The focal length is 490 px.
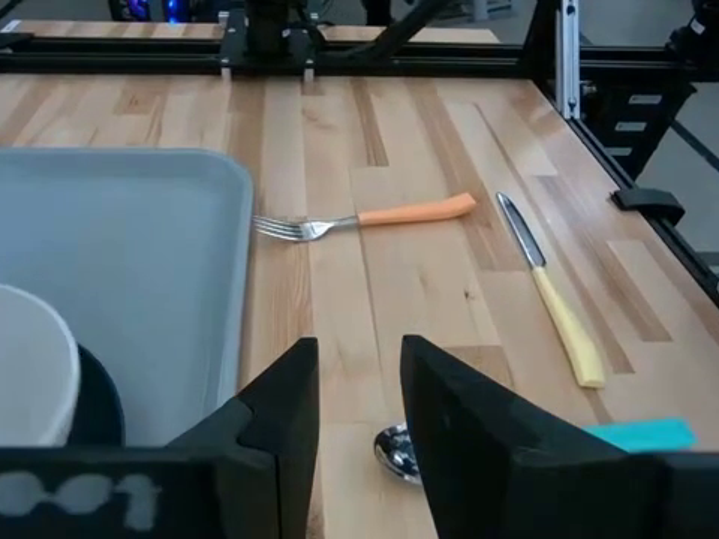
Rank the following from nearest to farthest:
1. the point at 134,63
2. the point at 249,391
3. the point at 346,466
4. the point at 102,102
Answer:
the point at 249,391 → the point at 346,466 → the point at 102,102 → the point at 134,63

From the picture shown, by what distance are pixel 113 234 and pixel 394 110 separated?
14.22 inches

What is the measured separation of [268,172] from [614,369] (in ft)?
1.122

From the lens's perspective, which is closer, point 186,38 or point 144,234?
point 144,234

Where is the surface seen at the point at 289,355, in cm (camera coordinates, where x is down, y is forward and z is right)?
(1.7, 9.4, -1.4)

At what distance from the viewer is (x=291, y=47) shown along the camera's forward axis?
641 mm

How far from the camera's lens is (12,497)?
0.033 m

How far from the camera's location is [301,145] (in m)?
0.521

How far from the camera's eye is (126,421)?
280 millimetres

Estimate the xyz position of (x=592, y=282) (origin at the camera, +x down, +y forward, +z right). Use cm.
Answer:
(1.1, 41.1, 18.9)

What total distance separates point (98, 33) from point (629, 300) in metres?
0.768

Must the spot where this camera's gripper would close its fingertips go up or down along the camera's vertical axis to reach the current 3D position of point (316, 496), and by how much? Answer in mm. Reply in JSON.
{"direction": "down", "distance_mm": 105}

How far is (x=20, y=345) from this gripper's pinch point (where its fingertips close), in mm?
213

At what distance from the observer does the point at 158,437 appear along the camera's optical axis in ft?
0.903

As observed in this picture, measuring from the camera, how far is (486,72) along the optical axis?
26.71 inches

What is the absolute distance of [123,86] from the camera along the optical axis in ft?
1.919

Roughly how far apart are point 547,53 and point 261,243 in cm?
48.6

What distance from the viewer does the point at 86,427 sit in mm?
256

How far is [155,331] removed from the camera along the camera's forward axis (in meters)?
0.328

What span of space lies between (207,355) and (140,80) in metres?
0.451

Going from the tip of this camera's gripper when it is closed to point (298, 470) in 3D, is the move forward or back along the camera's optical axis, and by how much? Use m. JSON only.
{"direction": "back", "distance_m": 0.039}

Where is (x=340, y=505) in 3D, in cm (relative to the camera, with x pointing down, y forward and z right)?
(12.9, 26.4, -1.1)

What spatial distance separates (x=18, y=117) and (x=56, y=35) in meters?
0.235

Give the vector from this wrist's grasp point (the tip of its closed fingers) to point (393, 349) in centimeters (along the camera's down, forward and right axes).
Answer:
(3.6, 23.2, 2.2)

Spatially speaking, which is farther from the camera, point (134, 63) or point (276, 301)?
point (134, 63)

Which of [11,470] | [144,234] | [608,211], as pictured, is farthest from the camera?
[608,211]

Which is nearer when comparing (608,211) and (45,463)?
(45,463)
